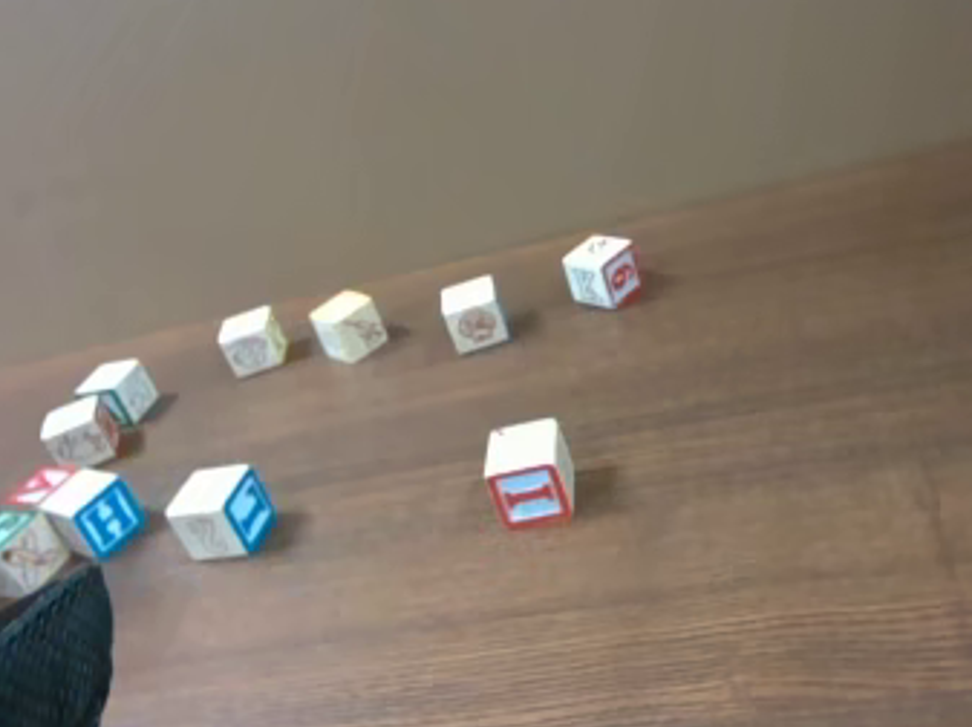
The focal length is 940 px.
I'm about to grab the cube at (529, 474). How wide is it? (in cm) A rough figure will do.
approx. 3 centimeters
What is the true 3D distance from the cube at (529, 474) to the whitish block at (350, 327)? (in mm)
approx. 214 millimeters
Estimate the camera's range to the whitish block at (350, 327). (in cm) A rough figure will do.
approx. 55 centimeters
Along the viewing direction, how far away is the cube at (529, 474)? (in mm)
approx. 376 millimeters
